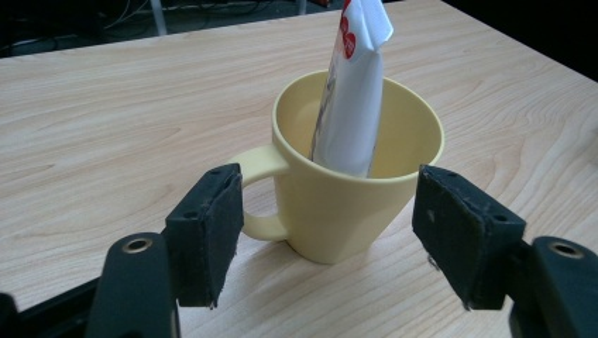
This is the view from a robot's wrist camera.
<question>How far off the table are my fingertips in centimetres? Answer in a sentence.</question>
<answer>I'd estimate 10.7 cm.</answer>
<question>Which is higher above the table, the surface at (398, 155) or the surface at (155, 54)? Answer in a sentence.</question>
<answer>The surface at (398, 155) is higher.</answer>
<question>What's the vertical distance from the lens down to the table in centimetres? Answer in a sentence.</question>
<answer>The camera is at 19.7 cm.</answer>
